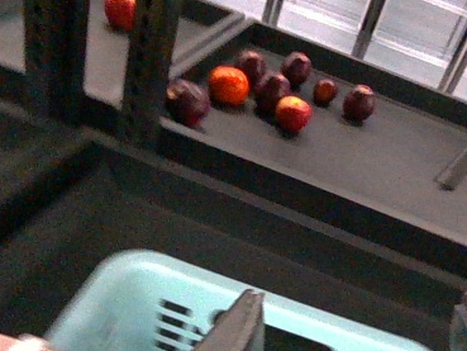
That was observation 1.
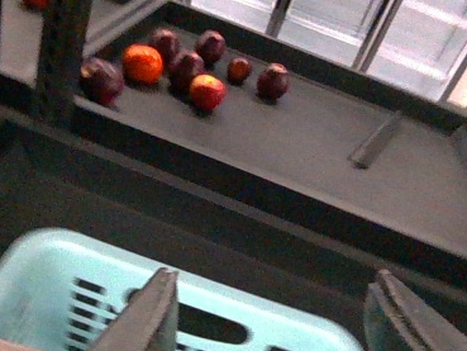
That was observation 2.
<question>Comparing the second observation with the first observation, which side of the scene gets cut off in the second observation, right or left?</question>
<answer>Left.</answer>
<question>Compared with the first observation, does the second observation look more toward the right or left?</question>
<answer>Right.</answer>
